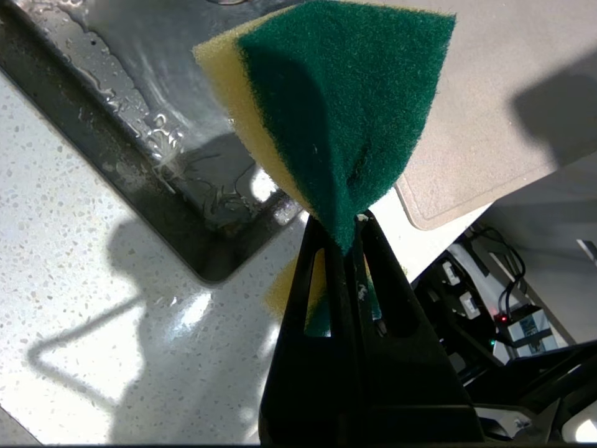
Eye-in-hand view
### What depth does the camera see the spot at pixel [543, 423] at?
around 33.4 cm

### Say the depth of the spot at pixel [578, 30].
around 34.4 cm

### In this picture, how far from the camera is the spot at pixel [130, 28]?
around 50.1 cm

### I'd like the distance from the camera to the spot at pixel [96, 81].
around 49.7 cm

